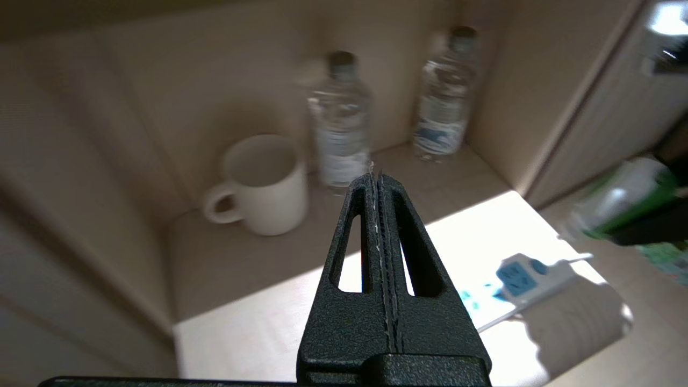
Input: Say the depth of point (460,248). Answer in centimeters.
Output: roughly 44.7 centimetres
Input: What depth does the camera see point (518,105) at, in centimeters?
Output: roughly 44.2 centimetres
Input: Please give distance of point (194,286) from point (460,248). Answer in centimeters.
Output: roughly 33.2 centimetres
